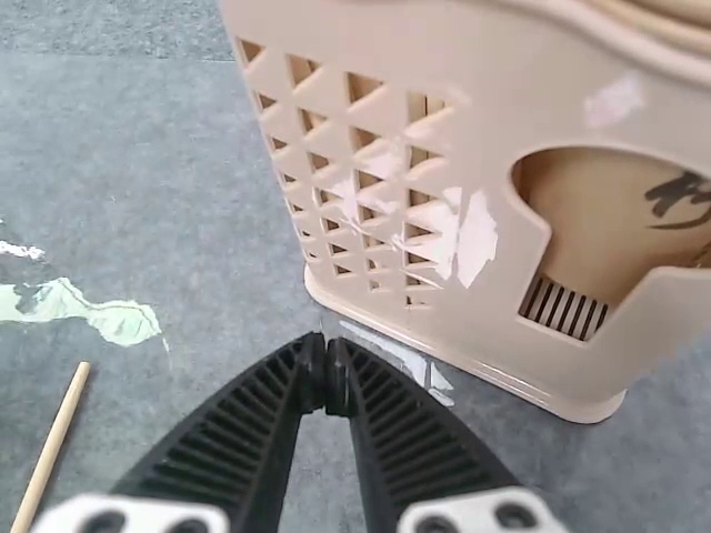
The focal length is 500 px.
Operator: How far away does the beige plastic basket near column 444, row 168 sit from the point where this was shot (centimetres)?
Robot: 11.9 cm
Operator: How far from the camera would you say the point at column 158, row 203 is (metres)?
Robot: 0.265 m
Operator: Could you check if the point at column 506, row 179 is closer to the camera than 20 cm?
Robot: yes
